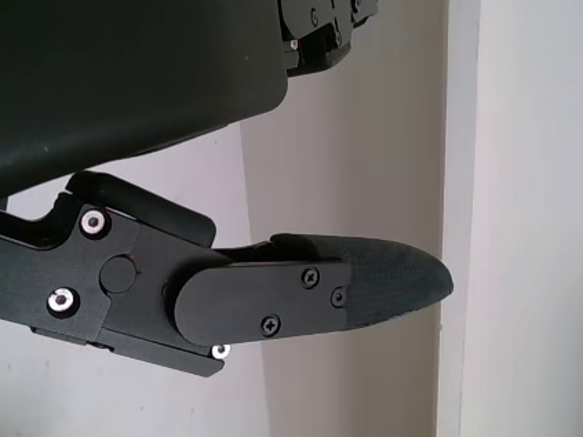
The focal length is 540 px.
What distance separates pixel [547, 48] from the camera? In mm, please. 457
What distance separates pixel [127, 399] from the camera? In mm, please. 359
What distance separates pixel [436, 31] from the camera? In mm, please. 471
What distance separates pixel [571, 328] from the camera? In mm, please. 526
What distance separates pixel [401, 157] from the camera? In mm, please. 514
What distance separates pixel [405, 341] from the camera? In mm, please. 579
